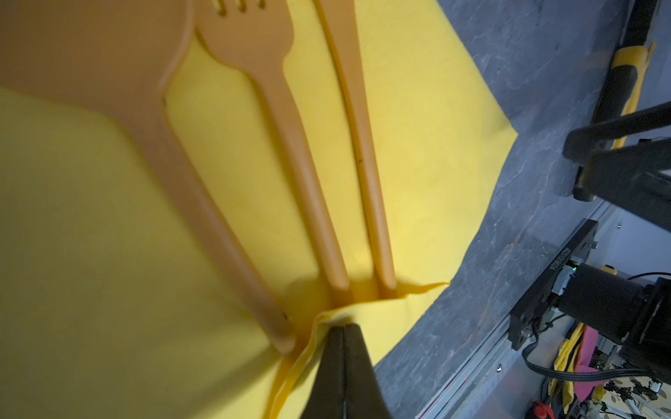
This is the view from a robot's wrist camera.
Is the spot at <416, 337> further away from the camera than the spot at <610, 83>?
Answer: no
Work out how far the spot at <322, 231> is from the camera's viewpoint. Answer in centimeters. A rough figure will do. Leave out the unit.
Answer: 8
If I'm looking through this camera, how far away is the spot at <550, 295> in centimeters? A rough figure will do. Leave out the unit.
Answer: 27
